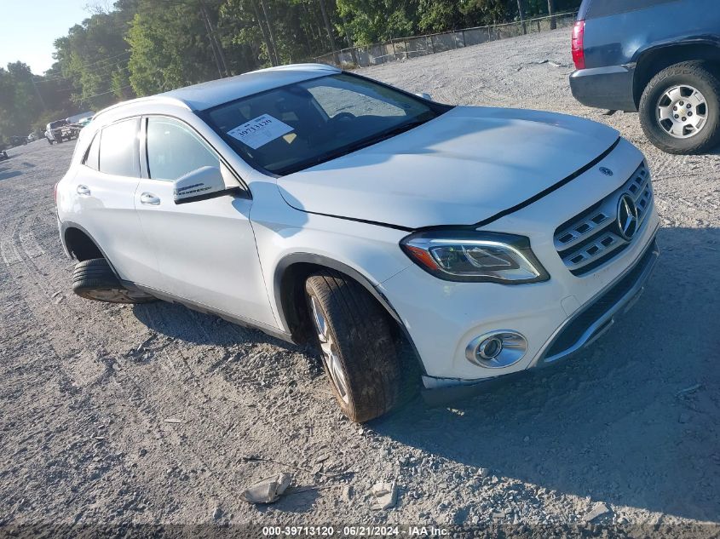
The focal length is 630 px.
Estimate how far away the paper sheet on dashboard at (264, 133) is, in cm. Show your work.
Edges: (226, 133), (294, 129)
Actual size ≈ 40.7 cm
Size in the image = √((294 - 226)² + (133 - 129)²) = 68 px
Distance = focal length · actual size / size in the image = 630 · 40.7 / 68 = 377.1 cm
